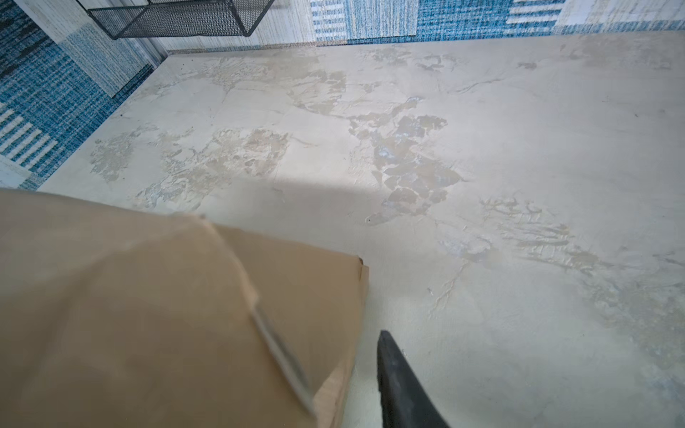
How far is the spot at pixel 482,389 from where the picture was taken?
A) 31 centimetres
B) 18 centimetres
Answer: B
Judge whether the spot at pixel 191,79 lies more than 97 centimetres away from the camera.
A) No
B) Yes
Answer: A
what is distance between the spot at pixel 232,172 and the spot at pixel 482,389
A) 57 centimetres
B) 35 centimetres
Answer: B
